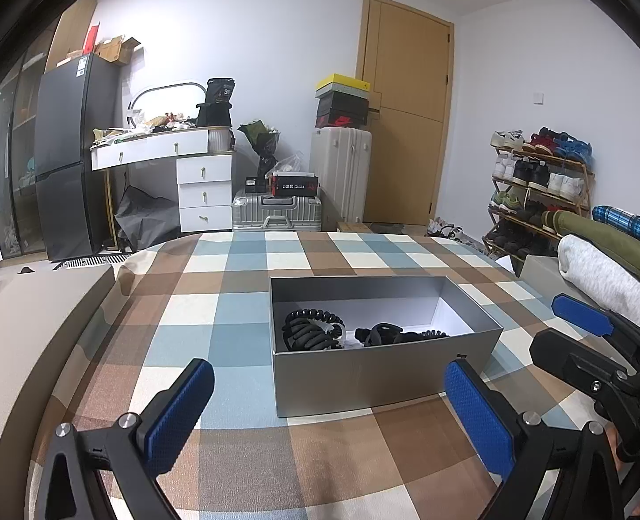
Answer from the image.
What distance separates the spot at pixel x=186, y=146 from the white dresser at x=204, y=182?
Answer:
Approx. 253 millimeters
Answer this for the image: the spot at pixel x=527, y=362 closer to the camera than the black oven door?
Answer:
Not found
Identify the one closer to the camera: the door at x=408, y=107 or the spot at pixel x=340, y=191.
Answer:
The spot at pixel x=340, y=191
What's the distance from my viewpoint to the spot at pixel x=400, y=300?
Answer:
Approx. 273 millimeters
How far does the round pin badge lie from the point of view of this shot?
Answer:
Not visible
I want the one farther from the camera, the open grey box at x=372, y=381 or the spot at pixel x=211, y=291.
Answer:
The spot at pixel x=211, y=291
